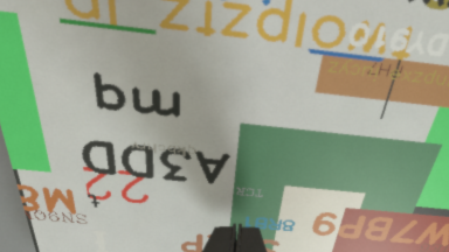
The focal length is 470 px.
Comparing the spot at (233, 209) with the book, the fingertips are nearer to the spot at (233, 209).
